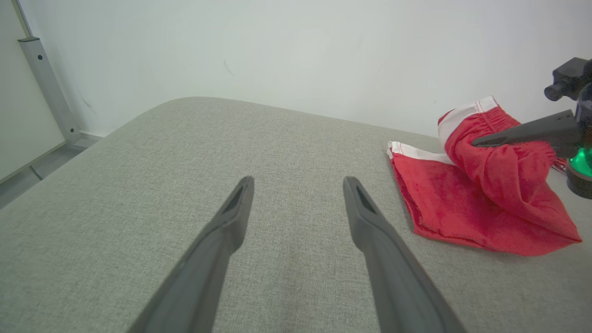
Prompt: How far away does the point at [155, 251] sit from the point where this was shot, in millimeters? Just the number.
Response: 179

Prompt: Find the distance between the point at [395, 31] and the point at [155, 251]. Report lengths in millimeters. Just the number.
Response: 580

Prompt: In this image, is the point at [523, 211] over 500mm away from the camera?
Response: No

